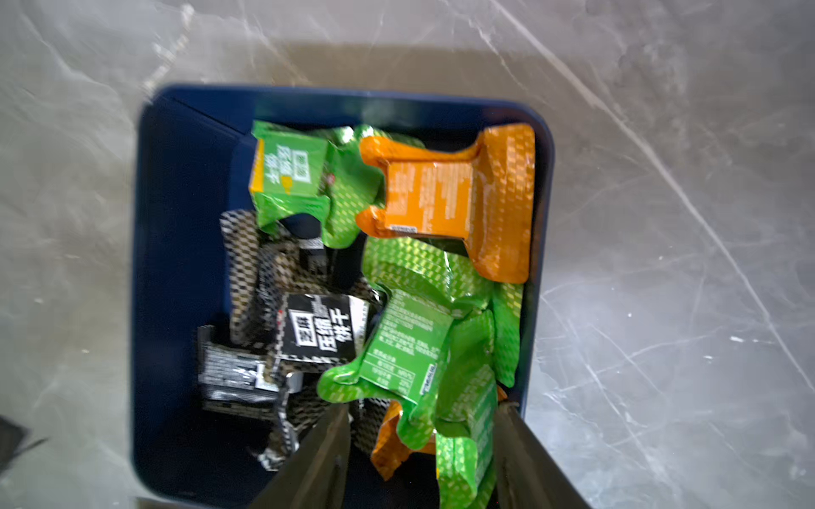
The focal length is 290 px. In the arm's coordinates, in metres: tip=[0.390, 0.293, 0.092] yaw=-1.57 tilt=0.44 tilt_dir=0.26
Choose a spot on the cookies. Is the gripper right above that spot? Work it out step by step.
Cookies: pixel (410, 353)
Spot straight below the gripper: (425, 368)
Offset right in the picture ≈ -0.007 m
Offset up in the picture ≈ 0.006 m
Picture right, in the arm's axes = (cos(yaw), sin(yaw)) = (cos(-1.57), sin(-1.57)) = (0.001, -1.000)
Picture up, in the arm's axes = (-sin(yaw), cos(yaw)) = (1.000, 0.001)
Move = offset right · picture right + offset up · picture up = -0.007 · (0.001, -1.000) + 0.006 · (1.000, 0.001) = (0.006, 0.007) m
New position = tip + move = (0.390, 0.293) + (0.006, 0.007) = (0.396, 0.300) m
Distance to move = √(0.006² + 0.007²) = 0.009 m
Lined up (within 0.02 m)? 0.009 < 0.02, so yes
